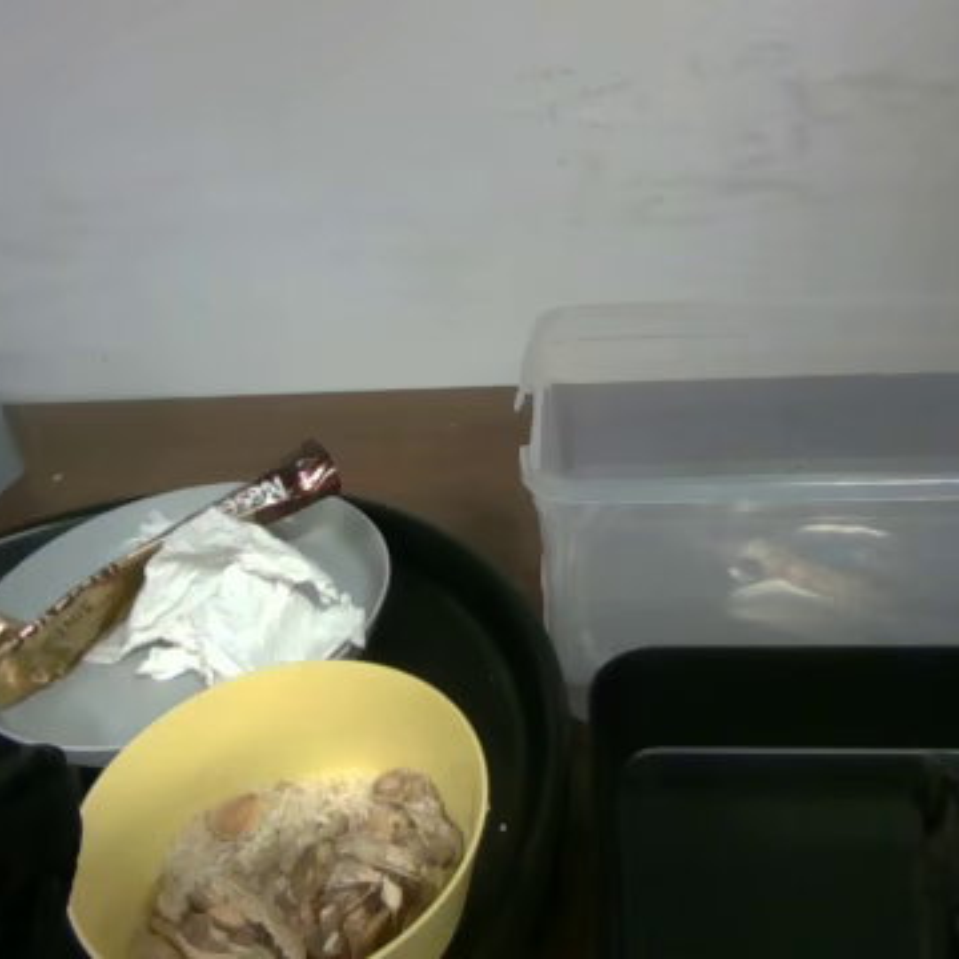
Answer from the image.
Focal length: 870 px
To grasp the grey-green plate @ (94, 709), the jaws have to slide left.
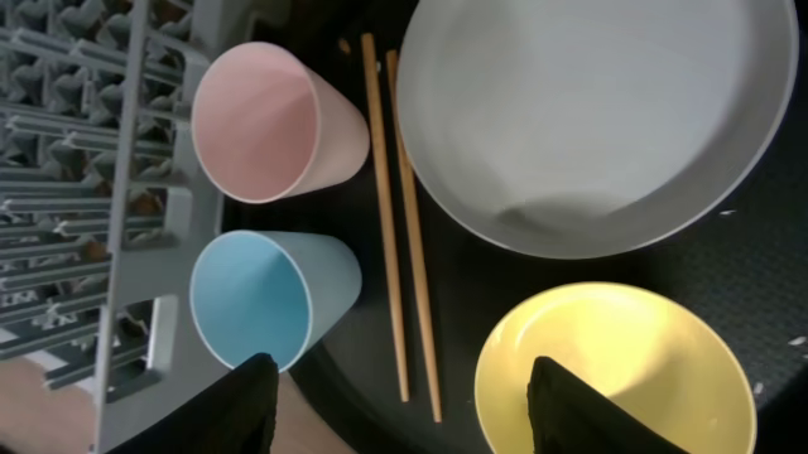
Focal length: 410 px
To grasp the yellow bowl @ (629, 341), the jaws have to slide right.
